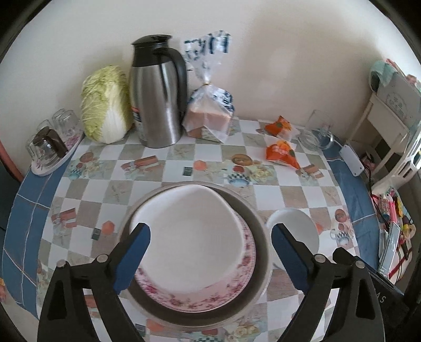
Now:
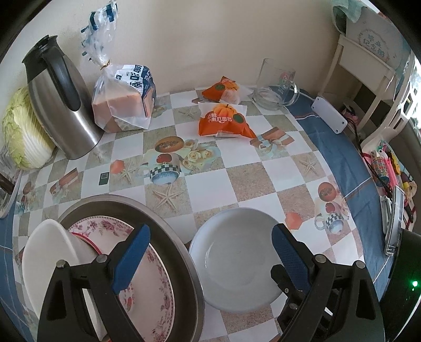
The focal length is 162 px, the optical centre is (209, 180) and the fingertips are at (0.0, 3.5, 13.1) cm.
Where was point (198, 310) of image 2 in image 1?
[267, 272]
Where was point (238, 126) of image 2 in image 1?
[291, 159]
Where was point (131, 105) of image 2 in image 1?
[221, 123]
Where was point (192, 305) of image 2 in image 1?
[263, 268]
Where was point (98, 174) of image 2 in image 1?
[181, 167]
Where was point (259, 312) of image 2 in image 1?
[291, 286]
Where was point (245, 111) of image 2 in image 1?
[294, 148]
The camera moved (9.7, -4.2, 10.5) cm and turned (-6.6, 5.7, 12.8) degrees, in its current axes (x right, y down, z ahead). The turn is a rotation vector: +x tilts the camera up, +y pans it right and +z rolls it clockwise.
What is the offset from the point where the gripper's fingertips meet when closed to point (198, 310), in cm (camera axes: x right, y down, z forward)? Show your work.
Same point in image 1: (267, 272)
Lens distortion: too large to triangulate
Depth: about 11.3 cm
Right of the camera: about -1.0 cm
Down from the camera: about 11.8 cm
Offset = (right, down, depth) - fingertips = (-1.0, 11.8, 11.3) - (0.0, 3.5, 13.1) = (-1.0, 8.3, -1.8) cm
Between the fingers? no
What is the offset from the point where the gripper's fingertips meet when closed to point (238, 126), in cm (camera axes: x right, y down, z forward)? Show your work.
Same point in image 1: (291, 159)
Lens distortion: too large to triangulate
Depth: about 27.2 cm
Right of the camera: about 5.0 cm
Down from the camera: about -9.5 cm
Offset = (right, down, depth) - fingertips = (5.0, -9.5, 27.2) - (0.0, 3.5, 13.1) = (5.0, -13.0, 14.1) cm
Between the fingers? no
